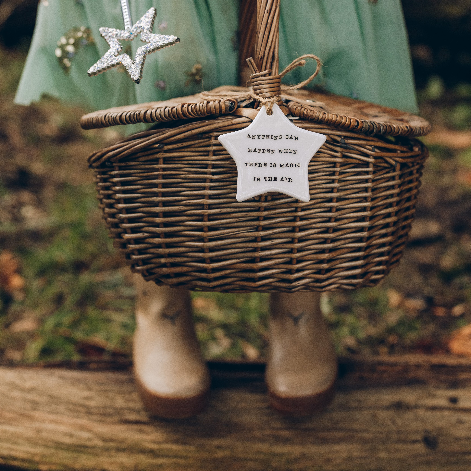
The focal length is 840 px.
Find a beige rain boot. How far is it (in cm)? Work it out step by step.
Position in the image: (167, 353)
Endpoints: (152, 282), (180, 418)
Span in the image = √((180 − 152)² + (418 − 282)²) = 139 px
Actual span ≈ 16.3 cm
Distance = focal length × actual span ÷ span in the image = 840 × 16.3 ÷ 139 = 98.5 cm
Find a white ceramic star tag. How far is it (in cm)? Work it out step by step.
Position in the image: (272, 156)
Endpoints: (222, 145), (309, 160)
Span in the image = √((309 − 222)² + (160 − 145)²) = 88 px
Actual span ≈ 8.3 cm
Distance = focal length × actual span ÷ span in the image = 840 × 8.3 ÷ 88 = 79.2 cm
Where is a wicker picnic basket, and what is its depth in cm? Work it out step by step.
Position in the image: (269, 228)
Endpoints: (96, 177), (418, 180)
Span in the image = √((418 − 96)² + (180 − 177)²) = 322 px
Actual span ≈ 31.4 cm
Distance = focal length × actual span ÷ span in the image = 840 × 31.4 ÷ 322 = 81.9 cm
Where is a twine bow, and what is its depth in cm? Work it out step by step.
Position in the image: (282, 87)
Endpoints: (205, 99), (321, 66)
Span in the image = √((321 − 205)² + (99 − 66)²) = 121 px
Actual span ≈ 11.6 cm
Distance = focal length × actual span ÷ span in the image = 840 × 11.6 ÷ 121 = 80.5 cm
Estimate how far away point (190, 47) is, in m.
0.932
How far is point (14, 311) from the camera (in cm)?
127.4
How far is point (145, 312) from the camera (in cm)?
101.5
